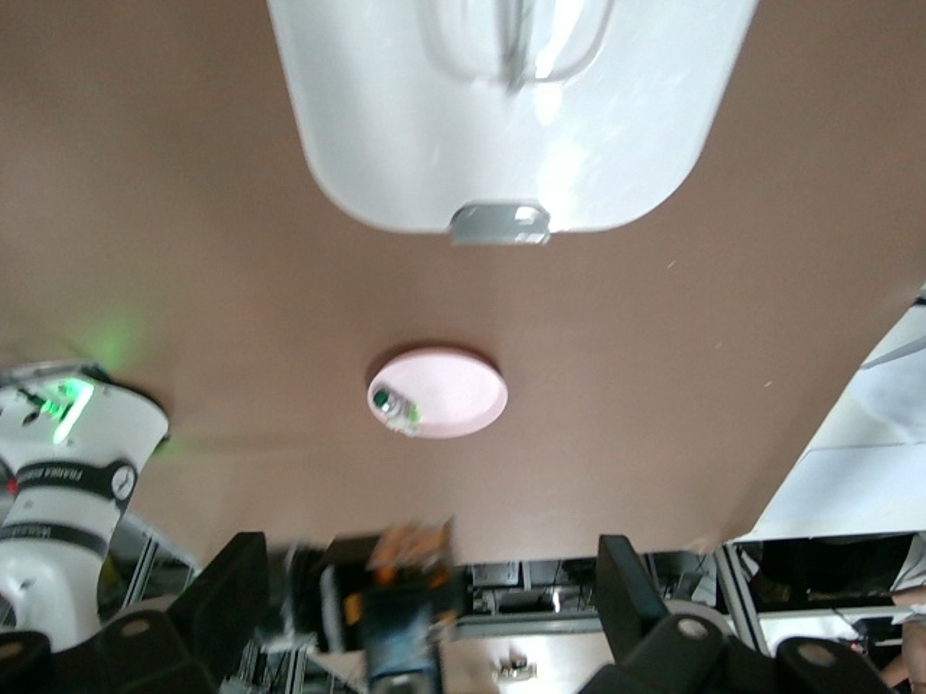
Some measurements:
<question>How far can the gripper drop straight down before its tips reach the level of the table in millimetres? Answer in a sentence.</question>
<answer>The drop is 391 mm.</answer>
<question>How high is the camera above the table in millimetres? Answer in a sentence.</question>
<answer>It's 452 mm up.</answer>
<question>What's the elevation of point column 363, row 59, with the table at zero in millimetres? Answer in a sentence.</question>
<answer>It's 153 mm up.</answer>
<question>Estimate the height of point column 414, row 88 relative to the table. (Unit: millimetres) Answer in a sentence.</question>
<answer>Its height is 154 mm.</answer>
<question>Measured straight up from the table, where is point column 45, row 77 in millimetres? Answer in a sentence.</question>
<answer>It's 0 mm up.</answer>
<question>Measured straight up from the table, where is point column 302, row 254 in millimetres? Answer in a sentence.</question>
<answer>It's 0 mm up.</answer>
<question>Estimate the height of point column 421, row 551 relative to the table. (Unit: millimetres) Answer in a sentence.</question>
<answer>It's 329 mm up.</answer>
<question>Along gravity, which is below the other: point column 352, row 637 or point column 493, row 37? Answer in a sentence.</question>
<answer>Point column 493, row 37 is lower.</answer>
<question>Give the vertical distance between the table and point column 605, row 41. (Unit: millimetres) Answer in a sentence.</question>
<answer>It's 152 mm up.</answer>
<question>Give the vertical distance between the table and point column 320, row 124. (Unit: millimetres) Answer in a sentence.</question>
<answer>Its height is 153 mm.</answer>
